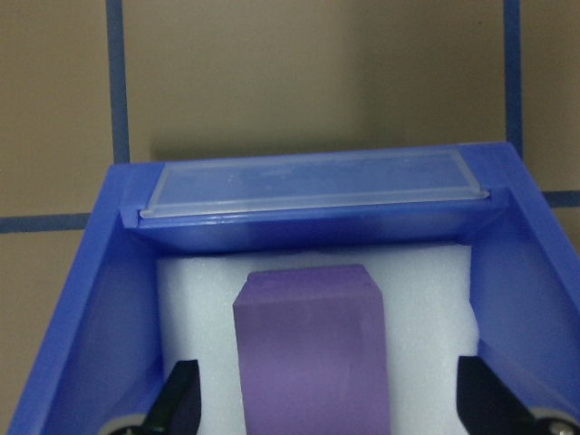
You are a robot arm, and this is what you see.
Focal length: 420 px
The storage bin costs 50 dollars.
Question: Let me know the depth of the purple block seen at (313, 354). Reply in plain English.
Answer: In this image, the depth of the purple block seen at (313, 354) is roughly 0.170 m.

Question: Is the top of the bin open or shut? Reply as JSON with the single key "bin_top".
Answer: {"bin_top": "open"}

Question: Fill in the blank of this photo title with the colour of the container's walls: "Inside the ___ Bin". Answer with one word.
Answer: Blue

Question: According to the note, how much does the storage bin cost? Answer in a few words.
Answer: 50 dollars

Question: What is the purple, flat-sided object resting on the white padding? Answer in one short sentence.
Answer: It is a purple block.

